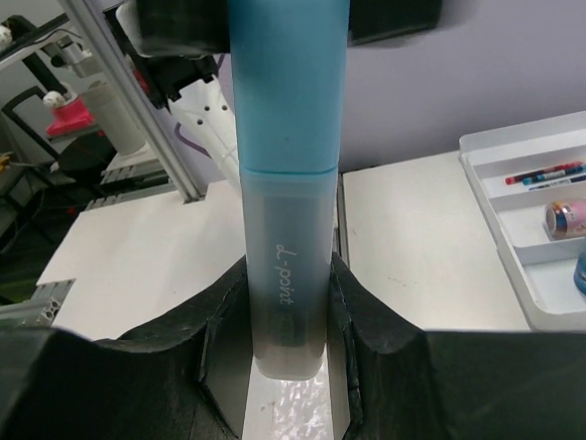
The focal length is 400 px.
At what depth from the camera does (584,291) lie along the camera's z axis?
448mm

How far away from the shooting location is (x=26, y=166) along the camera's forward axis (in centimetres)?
231.5

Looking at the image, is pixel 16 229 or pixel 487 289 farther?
pixel 16 229

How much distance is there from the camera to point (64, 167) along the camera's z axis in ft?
5.242

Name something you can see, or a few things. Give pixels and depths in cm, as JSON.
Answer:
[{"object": "white divided tray", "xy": [479, 187], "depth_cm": 59.2}, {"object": "pink-orange cylinder", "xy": [580, 217], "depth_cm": 48.1}]

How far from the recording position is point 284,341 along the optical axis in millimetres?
120

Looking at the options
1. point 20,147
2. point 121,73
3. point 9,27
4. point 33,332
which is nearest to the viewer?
point 33,332

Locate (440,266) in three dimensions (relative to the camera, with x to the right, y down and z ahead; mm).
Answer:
(204, 65, 543)

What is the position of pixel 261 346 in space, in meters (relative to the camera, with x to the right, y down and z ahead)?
(-0.010, 0.039, 0.124)

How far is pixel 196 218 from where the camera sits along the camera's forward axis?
2.545 feet

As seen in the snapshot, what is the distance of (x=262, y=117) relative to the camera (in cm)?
8.5

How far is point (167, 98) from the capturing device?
47.7 cm

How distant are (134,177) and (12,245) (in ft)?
6.668

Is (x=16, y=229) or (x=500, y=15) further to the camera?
(x=16, y=229)

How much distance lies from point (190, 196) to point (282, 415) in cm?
50.1

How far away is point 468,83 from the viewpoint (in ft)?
2.181

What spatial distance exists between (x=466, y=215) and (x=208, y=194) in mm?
498
